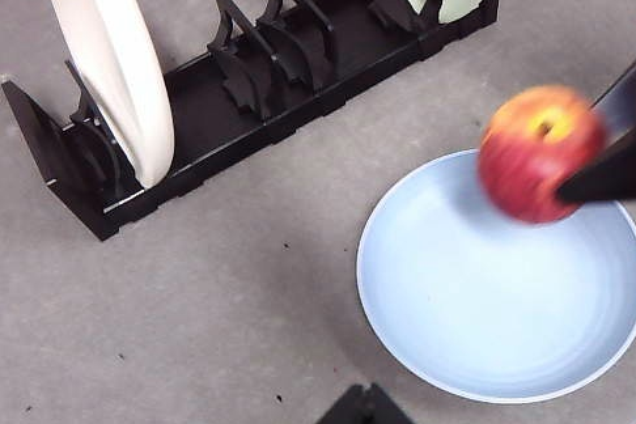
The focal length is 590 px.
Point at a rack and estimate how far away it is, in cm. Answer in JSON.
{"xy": [251, 79], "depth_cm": 51.3}
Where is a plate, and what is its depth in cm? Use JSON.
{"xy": [501, 297], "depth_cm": 42.4}
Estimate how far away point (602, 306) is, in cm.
41.1
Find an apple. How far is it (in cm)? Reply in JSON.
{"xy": [538, 152], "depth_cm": 33.9}
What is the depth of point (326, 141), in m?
0.510
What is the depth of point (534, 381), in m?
0.391
